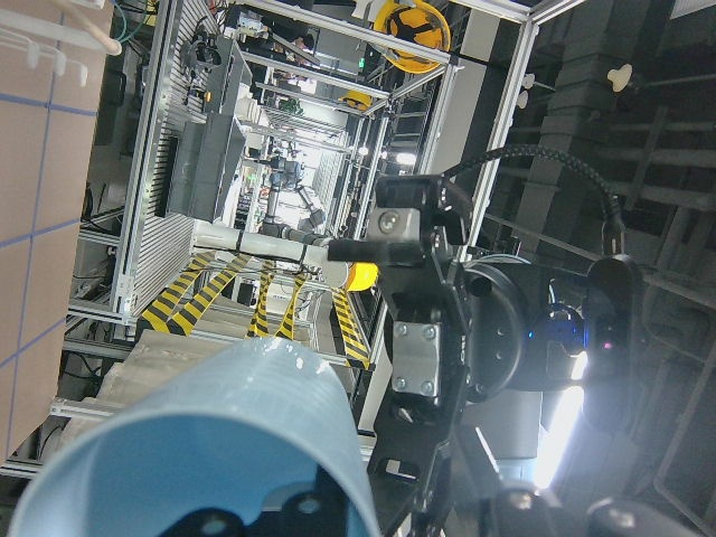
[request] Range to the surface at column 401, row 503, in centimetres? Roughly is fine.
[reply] That's 22 cm.
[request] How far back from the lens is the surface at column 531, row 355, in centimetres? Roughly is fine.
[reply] Depth: 29 cm.
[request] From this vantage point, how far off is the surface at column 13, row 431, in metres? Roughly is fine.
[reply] Estimated at 0.98 m.
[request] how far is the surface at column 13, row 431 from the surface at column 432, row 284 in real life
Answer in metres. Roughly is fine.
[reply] roughly 1.06 m
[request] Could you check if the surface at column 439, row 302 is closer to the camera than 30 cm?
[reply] yes
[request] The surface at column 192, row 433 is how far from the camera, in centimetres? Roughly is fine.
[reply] That's 17 cm.
